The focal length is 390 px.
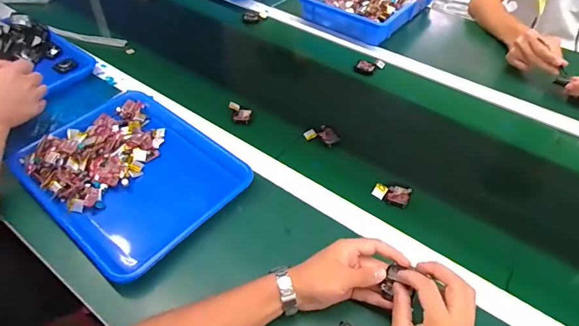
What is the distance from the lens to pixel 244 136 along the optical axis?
69.4cm

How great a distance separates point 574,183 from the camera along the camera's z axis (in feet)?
3.308

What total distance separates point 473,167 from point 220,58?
856 mm

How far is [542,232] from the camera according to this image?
3.489 ft

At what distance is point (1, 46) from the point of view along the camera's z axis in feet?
2.611

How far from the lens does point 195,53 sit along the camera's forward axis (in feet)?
3.140

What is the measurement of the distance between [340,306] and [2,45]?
0.845 m

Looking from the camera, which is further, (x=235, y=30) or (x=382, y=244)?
(x=235, y=30)

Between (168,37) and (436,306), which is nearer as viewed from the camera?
(436,306)

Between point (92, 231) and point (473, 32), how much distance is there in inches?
39.18

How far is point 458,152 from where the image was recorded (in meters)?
1.250

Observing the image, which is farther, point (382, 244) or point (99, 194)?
point (99, 194)

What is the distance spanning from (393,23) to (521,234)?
0.713m

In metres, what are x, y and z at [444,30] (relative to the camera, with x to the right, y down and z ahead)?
(0.416, -0.355, 1.029)

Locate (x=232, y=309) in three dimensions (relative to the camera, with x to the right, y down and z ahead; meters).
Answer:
(-0.064, 0.162, 0.430)

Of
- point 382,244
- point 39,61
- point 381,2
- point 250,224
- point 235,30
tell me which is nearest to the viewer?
point 382,244

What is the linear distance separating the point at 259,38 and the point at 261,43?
1.9 centimetres

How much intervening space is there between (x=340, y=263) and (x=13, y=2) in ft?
3.543

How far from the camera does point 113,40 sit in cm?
88.2

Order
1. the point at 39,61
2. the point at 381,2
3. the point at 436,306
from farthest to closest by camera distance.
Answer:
the point at 381,2
the point at 39,61
the point at 436,306

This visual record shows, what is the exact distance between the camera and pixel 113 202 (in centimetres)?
58.3

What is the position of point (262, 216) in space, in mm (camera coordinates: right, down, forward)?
(-40, 79, 572)

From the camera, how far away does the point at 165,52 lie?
2.903 feet
